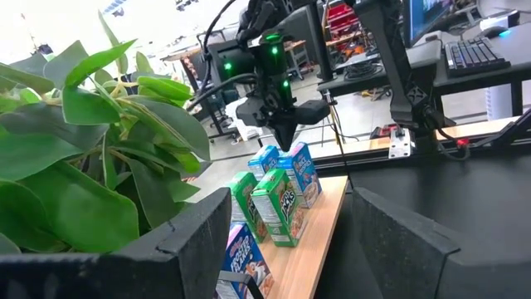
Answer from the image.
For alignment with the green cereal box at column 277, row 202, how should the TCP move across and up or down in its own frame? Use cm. To center the green cereal box at column 277, row 202 on the tool axis, the gripper moves 0.5 cm right and 17.8 cm down.
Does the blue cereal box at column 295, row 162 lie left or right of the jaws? Right for the blue cereal box at column 295, row 162.
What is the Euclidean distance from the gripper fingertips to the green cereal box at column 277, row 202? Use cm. Around 34.9 cm to the green cereal box at column 277, row 202.
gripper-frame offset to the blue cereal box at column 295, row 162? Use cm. In the end effector's own frame, reaching the blue cereal box at column 295, row 162 takes a move of 4.4 cm right, 14.6 cm down and 40.0 cm forward.
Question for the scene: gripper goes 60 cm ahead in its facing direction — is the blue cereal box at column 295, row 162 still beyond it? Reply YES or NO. NO
